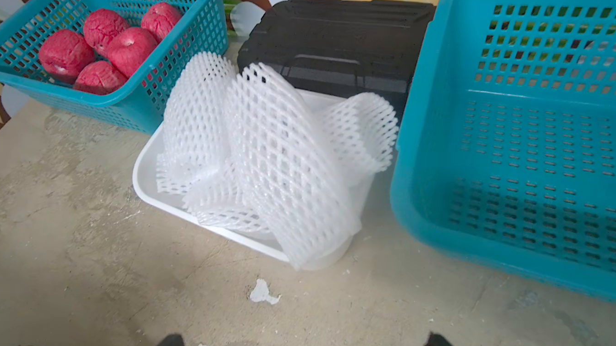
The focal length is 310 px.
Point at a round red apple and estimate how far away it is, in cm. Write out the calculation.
Pixel: (66, 54)
Edge pixels: (49, 73), (82, 36)
Span in the image = sqrt((82 - 49)**2 + (73 - 36)**2) = 50 px
True span ~ 7.8 cm
Distance from the camera = focal length * true span / span in the image = 310 * 7.8 / 50 = 48.4 cm
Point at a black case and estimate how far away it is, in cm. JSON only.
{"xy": [341, 48], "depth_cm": 35.0}
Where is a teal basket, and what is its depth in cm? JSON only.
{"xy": [571, 165], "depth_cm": 29.8}
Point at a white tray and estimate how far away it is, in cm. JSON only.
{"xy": [167, 201], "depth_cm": 29.9}
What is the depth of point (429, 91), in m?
0.246
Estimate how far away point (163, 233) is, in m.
0.356
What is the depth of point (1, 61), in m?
0.480
